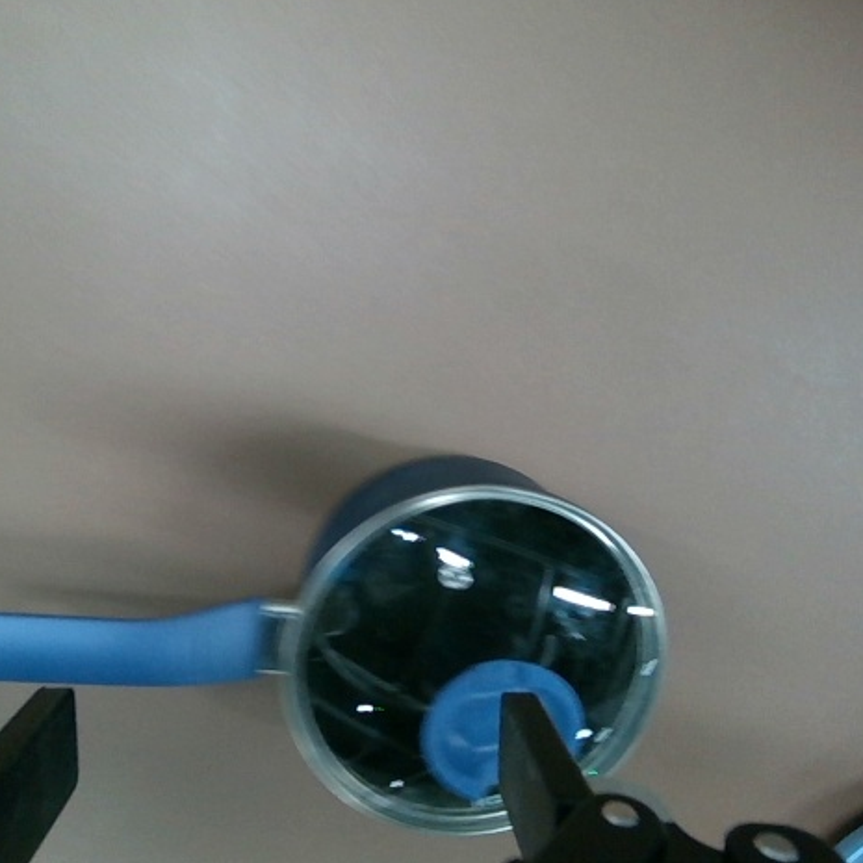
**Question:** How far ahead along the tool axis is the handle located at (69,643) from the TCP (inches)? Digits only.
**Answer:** 4.7

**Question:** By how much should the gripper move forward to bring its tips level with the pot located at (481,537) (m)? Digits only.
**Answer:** 0.132

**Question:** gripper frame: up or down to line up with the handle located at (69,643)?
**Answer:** down

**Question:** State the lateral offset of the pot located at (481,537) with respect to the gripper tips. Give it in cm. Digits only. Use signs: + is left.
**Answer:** -7.0

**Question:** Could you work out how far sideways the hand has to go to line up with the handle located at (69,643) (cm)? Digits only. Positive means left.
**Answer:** 9.6

